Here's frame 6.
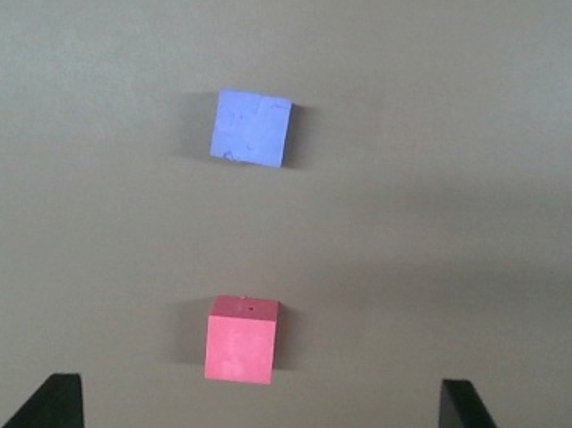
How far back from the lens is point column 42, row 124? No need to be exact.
573 mm.

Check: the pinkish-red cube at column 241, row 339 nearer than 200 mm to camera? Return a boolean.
False

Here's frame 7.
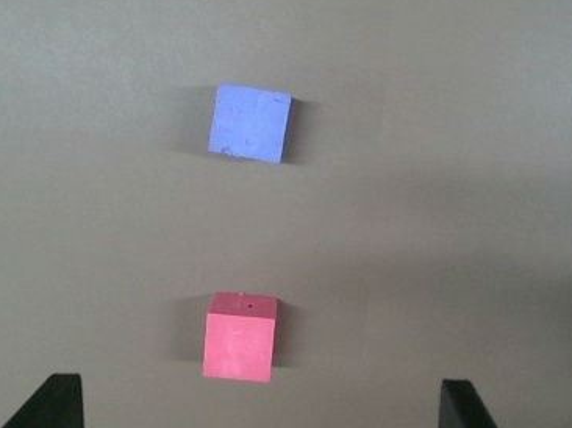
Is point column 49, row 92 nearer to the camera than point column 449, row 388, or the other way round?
Point column 449, row 388.

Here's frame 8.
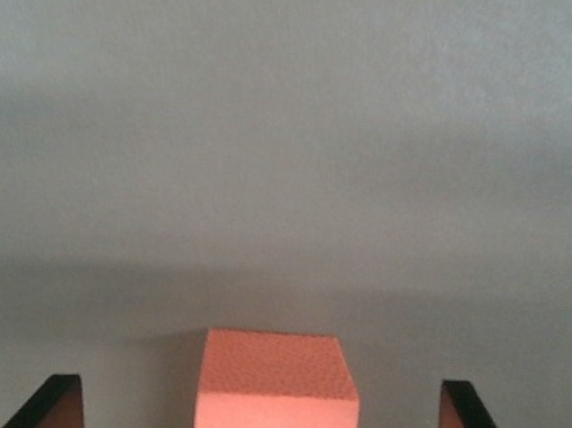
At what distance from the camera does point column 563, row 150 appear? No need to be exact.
268 mm.

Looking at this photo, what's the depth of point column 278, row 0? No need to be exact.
247 mm.

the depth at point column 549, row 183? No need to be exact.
271 mm.

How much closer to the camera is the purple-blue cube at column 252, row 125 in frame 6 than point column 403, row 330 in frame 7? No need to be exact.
81 mm.

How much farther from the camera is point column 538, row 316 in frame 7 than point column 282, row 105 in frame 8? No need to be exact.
334 mm.

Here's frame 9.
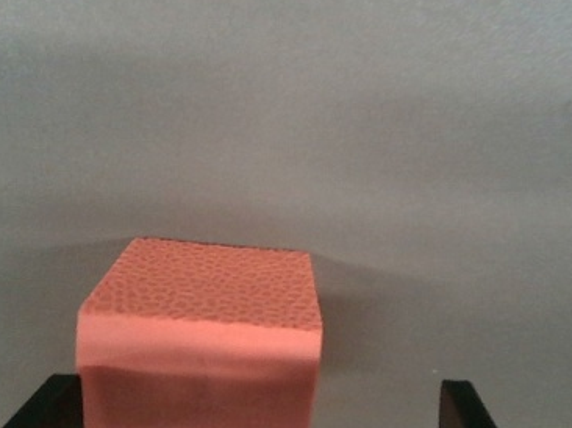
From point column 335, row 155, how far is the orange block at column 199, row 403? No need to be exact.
86 mm.

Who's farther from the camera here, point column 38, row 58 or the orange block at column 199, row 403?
Point column 38, row 58.

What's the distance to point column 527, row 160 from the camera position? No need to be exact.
195 mm.

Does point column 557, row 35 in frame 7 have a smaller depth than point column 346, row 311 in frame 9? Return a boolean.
False

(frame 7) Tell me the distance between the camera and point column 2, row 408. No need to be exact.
613 mm.

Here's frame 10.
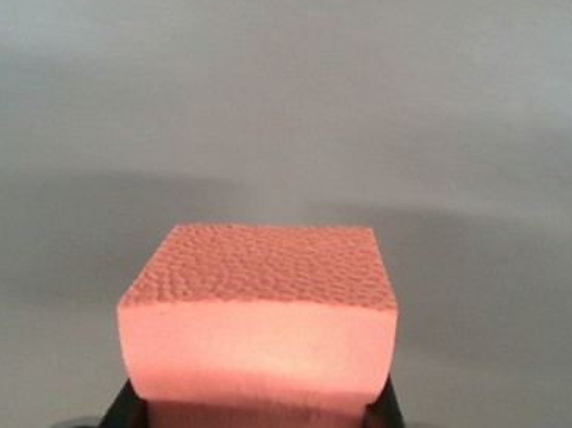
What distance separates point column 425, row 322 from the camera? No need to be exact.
307 mm.

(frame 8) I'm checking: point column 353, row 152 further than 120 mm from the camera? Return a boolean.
True

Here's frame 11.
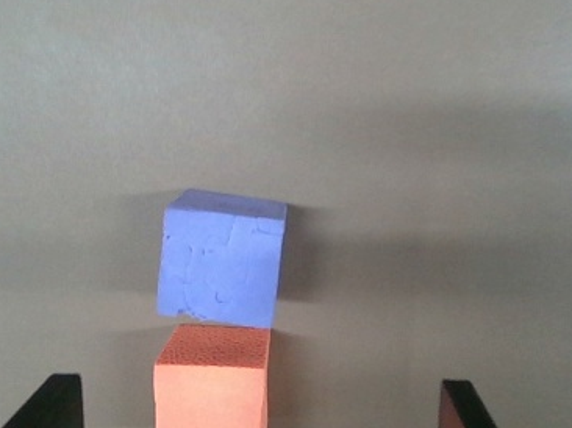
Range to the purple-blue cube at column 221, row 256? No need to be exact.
316 mm.

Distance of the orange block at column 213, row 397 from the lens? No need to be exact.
329 mm.

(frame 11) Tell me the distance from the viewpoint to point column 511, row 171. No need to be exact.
359 mm.

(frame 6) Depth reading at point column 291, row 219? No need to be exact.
585 mm.

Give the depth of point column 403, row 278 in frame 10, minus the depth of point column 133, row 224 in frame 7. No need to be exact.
-277 mm.

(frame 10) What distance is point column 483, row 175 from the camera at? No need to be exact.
289 mm.

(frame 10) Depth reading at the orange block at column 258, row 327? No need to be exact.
135 mm.

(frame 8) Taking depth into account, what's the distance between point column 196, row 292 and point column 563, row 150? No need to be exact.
177 mm.

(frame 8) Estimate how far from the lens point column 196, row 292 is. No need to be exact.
272 mm.

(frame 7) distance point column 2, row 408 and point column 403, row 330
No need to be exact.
404 mm.

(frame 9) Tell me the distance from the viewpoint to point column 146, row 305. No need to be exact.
155 mm.

